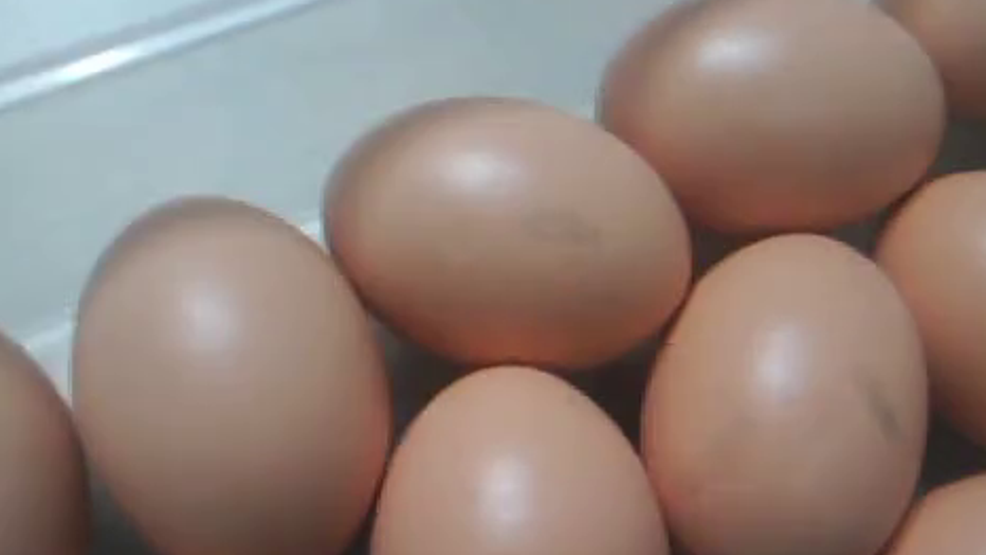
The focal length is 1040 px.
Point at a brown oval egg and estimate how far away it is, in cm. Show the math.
Pixel: (504, 231)
Edge pixels: (323, 223), (689, 240)
Size in pixels = sqrt((689 - 323)^2 + (240 - 223)^2) = 366 px
Actual size: about 5.7 cm
Depth = focal length * actual size / size in pixels = 1040 * 5.7 / 366 = 16.2 cm
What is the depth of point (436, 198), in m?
0.15
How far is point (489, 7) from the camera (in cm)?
16.8
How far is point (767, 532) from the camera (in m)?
0.15
